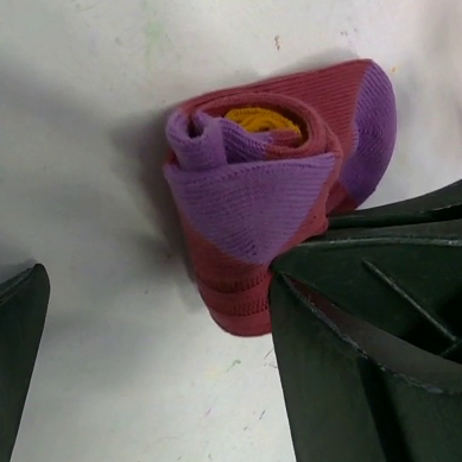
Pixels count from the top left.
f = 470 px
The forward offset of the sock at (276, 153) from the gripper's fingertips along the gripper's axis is 3.0 cm.
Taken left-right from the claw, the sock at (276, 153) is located 3.7 cm to the right.
